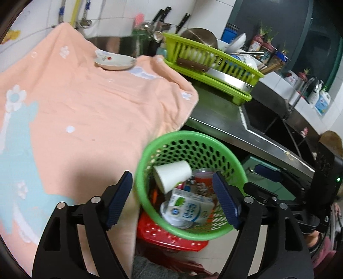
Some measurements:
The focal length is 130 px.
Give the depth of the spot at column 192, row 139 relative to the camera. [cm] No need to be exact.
36 centimeters.
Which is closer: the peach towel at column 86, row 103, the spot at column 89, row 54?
The peach towel at column 86, row 103.
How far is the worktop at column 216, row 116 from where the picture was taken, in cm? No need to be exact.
40 centimeters.
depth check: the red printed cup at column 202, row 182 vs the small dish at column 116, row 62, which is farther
The small dish.
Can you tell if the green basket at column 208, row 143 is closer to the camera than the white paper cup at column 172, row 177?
No.
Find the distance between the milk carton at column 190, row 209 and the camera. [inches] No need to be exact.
11 inches.
